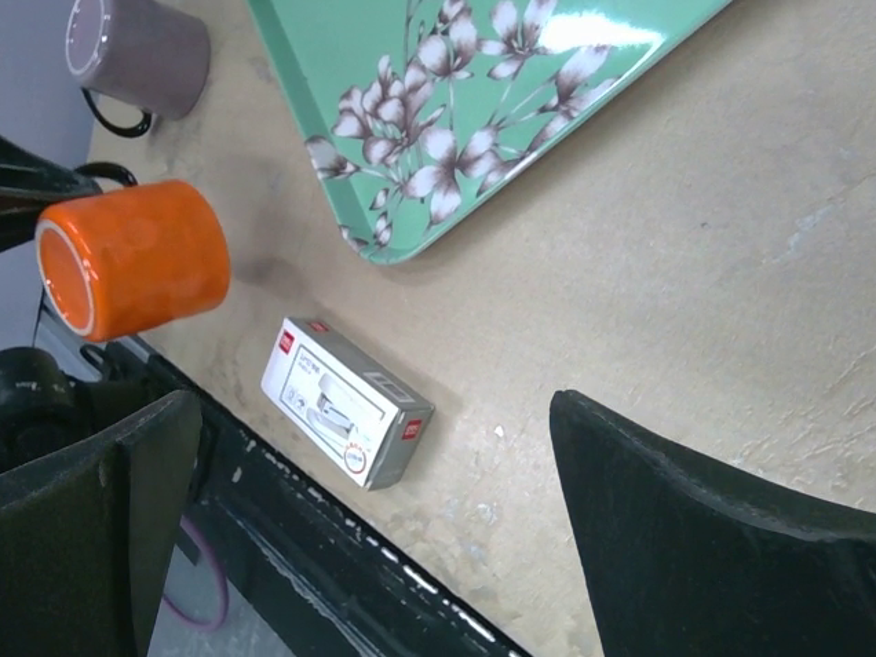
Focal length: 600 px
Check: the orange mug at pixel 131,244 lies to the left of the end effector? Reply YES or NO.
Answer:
YES
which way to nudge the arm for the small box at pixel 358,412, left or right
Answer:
left
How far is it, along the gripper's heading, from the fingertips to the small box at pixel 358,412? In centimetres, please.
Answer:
about 9.8 centimetres
